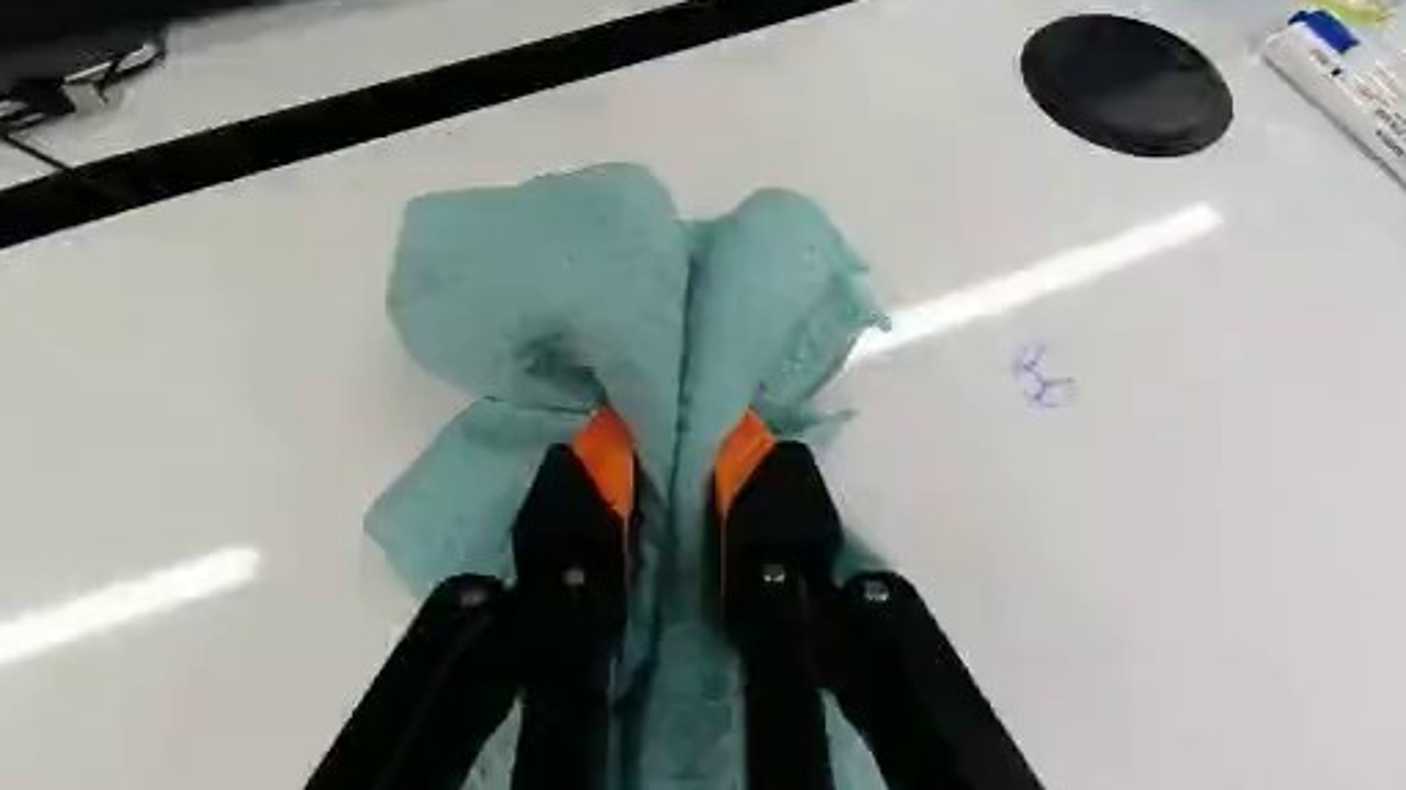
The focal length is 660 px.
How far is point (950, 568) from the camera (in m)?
0.20
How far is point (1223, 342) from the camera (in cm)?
23.3
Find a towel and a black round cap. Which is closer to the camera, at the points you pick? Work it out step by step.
Towel: at (559, 295), depth ≈ 15.8 cm
Black round cap: at (1118, 81), depth ≈ 29.4 cm
Comparison: 15.8 < 29.4
Answer: towel
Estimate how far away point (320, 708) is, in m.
0.18
